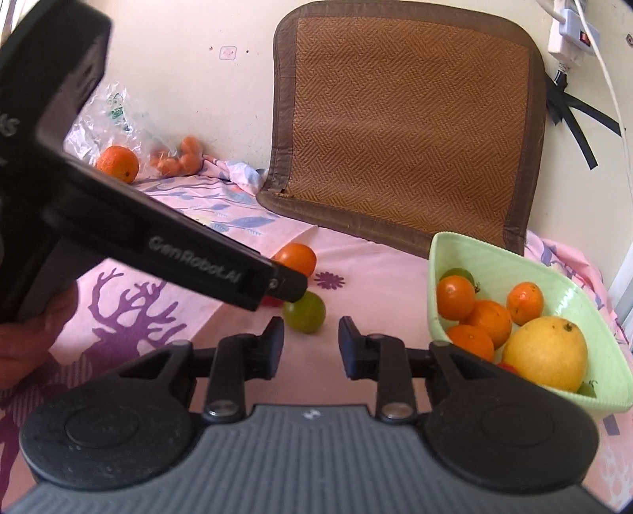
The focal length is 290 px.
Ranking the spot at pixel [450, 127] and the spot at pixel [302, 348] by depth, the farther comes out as the spot at pixel [450, 127].
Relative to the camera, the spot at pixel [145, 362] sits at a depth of 3 inches.
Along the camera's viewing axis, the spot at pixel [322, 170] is 16 inches out.
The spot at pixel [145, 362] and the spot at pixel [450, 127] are 15 inches apart.
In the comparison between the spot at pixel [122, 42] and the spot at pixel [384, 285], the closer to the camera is the spot at pixel [384, 285].
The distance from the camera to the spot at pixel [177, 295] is 8 inches.
